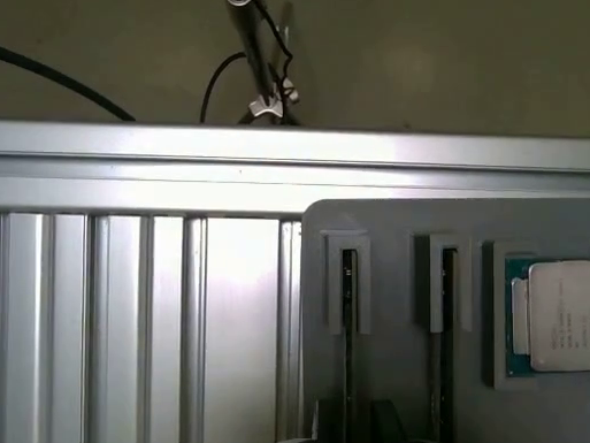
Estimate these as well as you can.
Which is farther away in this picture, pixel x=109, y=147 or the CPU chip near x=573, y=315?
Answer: pixel x=109, y=147
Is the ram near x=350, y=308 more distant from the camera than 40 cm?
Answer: nope
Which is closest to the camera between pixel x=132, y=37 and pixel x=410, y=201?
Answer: pixel x=410, y=201
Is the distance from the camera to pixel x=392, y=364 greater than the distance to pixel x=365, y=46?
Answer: nope
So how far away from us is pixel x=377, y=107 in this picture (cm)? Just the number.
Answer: 105
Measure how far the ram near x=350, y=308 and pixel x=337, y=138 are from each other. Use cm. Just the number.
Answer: 7
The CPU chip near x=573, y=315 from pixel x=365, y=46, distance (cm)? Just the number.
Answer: 101
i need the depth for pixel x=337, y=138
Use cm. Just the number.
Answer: 19
